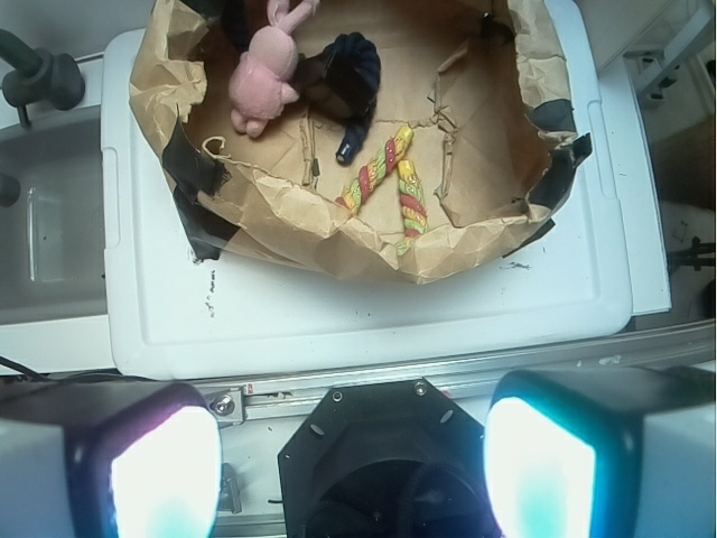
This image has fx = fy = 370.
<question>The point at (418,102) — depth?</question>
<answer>30.8 centimeters</answer>
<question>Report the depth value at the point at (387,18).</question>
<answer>30.6 centimeters</answer>
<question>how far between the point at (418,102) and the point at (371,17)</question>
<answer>8.5 centimeters</answer>
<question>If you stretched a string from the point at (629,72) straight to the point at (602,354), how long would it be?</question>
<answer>26.9 centimeters</answer>
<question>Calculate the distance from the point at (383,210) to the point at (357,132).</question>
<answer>6.7 centimeters</answer>
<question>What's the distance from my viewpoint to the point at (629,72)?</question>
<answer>32.3 centimeters</answer>
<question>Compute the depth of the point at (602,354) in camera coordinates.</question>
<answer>31.0 centimeters</answer>
